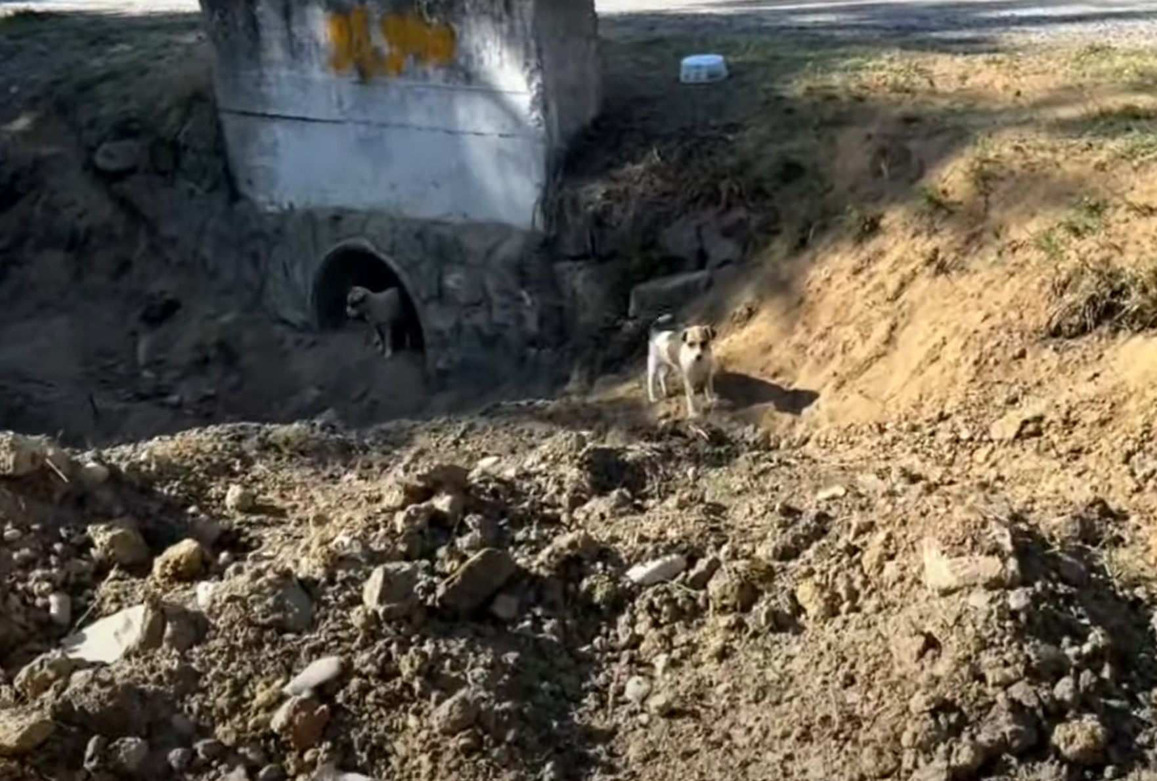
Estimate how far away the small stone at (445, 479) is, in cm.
710.5
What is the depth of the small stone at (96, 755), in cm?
600.8
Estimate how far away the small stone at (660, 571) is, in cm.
671.9
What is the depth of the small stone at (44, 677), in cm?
630.1
